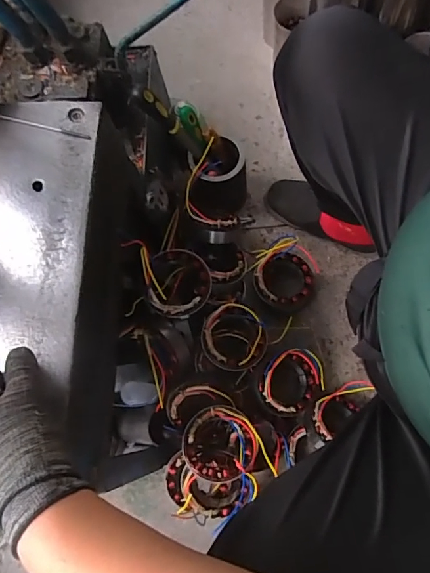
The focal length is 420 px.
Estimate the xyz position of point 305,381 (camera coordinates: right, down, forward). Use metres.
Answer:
(0.169, 0.176, 0.758)

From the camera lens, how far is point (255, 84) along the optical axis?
108.4 cm

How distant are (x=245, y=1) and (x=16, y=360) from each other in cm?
117.1

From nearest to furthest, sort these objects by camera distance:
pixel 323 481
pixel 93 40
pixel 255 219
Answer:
pixel 323 481
pixel 93 40
pixel 255 219

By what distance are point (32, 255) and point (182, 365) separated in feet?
1.08

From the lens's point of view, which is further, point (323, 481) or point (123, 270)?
point (123, 270)

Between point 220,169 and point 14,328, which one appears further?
point 220,169

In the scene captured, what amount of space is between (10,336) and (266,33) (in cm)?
101.0

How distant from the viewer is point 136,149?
730 millimetres

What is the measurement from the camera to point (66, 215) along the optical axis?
19.46 inches

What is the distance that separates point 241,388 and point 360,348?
1.186ft

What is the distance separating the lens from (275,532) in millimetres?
326

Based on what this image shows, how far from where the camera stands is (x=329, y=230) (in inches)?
33.82

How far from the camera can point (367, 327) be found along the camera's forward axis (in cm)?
47.7

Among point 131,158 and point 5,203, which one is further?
point 131,158

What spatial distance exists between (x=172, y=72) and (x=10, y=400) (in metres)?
0.99

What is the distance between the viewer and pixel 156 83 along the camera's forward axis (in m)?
0.81

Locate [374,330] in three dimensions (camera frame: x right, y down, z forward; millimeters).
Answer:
(183, 51, 464)

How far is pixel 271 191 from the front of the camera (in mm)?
929

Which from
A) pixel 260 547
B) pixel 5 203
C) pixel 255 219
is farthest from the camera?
pixel 255 219

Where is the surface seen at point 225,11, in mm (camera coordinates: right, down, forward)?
(34, -743, 1155)

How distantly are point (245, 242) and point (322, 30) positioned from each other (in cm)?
52.4

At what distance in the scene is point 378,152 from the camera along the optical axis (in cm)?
44.7
